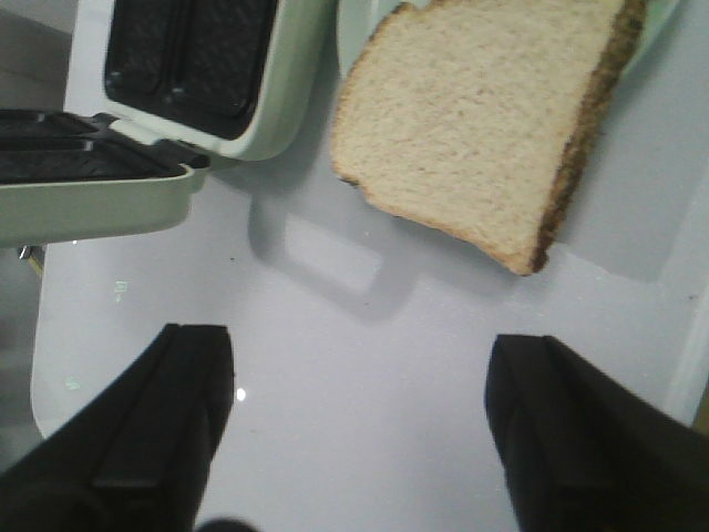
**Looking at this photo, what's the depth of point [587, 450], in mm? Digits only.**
79

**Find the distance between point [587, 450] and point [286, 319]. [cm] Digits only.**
30.6

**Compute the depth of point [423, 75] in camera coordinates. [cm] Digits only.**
25.3

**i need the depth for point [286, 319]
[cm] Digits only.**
37.3

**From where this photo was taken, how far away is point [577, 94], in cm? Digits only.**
19.4

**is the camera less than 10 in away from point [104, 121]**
no

